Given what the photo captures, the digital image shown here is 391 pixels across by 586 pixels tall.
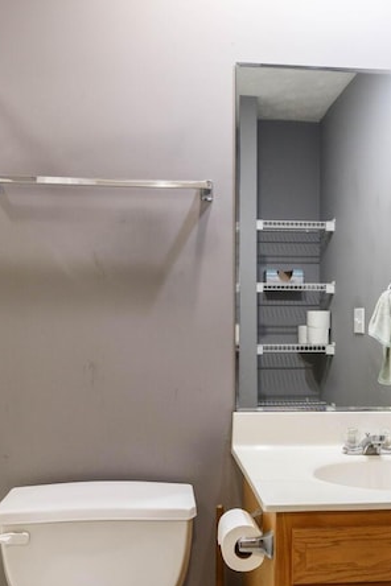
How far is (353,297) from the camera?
1830mm

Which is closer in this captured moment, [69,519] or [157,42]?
[69,519]

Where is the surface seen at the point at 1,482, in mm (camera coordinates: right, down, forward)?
(-576, 571, 1736)

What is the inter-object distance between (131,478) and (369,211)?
1.11 m

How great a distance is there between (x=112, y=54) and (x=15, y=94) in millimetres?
313

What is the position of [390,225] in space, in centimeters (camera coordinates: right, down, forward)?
(62, -21, 187)

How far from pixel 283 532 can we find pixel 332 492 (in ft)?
0.49

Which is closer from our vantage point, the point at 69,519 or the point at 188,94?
the point at 69,519

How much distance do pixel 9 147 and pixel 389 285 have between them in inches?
48.6

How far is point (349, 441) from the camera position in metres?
1.68

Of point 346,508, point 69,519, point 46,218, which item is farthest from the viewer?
point 46,218

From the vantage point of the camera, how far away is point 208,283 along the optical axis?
5.94 ft

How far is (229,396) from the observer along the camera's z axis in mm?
1792

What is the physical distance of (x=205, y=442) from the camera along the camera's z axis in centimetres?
178

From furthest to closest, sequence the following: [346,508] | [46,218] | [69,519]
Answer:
[46,218]
[69,519]
[346,508]

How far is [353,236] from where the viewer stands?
184 cm

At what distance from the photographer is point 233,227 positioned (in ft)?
5.98

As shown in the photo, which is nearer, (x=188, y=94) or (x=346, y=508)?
(x=346, y=508)

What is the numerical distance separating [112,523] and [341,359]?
33.0 inches

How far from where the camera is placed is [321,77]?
1873 mm

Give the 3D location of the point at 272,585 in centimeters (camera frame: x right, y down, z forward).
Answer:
(17, 64, 122)

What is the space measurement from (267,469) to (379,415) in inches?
19.6

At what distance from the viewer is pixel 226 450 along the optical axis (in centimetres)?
178
